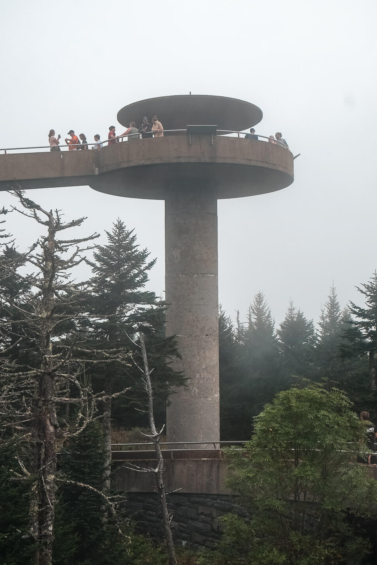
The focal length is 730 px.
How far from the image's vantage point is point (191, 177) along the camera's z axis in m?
28.5

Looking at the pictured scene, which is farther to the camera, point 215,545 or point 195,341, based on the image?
point 195,341

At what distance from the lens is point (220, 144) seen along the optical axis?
2729 cm

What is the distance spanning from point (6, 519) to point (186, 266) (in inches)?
539

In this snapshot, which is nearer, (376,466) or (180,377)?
(376,466)

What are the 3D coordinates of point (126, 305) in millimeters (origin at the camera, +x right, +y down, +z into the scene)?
(-2279, 841, 26535)

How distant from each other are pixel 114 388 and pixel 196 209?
7.61 meters

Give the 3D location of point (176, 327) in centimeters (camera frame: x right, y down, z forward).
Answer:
(-44, 174, 2781)

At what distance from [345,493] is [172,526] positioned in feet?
29.3

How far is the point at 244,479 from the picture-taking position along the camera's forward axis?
19.0 m

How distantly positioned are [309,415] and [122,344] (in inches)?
352

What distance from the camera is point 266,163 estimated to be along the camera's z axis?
91.7ft

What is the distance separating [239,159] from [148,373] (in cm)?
999

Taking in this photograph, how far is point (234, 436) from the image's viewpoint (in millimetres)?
39453

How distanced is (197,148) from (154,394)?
9.19 metres

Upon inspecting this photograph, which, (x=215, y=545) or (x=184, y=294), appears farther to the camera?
(x=184, y=294)

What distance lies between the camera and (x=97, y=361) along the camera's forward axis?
16.5 meters

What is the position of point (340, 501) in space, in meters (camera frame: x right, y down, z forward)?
(3.74, 5.40, 17.92)

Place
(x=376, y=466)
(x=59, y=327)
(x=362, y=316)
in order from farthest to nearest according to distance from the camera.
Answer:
(x=362, y=316), (x=59, y=327), (x=376, y=466)

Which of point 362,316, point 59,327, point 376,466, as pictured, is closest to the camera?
point 376,466

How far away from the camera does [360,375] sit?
117 feet

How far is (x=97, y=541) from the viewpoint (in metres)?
21.3

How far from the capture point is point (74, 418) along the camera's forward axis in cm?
2370
